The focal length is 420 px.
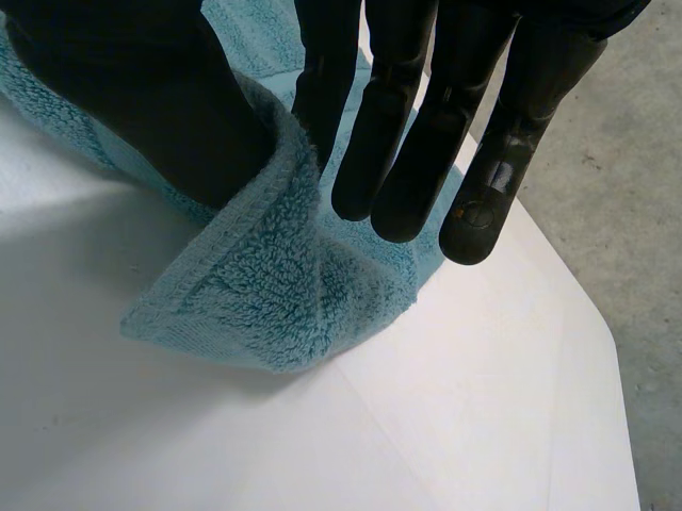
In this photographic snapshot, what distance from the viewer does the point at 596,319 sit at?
1.914 feet

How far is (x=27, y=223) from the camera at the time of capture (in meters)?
0.124

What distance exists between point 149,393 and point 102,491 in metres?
0.027

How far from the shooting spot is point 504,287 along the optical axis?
370mm

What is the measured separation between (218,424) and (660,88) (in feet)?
2.106

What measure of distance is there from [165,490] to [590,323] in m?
0.579

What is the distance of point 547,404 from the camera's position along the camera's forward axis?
0.318 m

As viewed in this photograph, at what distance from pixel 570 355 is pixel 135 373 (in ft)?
1.381

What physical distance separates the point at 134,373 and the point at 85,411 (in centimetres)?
1.6

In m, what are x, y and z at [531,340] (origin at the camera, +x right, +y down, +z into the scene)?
(0.165, 0.075, 0.355)

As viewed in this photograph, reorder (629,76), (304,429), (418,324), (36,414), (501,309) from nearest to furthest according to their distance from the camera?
1. (36,414)
2. (304,429)
3. (418,324)
4. (501,309)
5. (629,76)

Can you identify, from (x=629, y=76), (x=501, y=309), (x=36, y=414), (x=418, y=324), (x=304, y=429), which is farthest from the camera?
(x=629, y=76)

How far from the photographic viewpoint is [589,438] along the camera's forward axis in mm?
351

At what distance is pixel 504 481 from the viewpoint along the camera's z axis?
228mm

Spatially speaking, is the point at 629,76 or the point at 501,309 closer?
the point at 501,309

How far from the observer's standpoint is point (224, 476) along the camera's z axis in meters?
0.127

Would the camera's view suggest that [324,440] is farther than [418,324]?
No

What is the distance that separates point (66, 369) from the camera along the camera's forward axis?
11.4 centimetres

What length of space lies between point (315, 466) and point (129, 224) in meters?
0.108

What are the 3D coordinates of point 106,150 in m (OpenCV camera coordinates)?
(-0.079, -0.035, 0.143)

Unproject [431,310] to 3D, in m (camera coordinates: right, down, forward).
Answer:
(0.058, 0.036, 0.259)

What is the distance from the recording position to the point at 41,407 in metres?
0.106

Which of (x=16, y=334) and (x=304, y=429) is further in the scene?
(x=304, y=429)
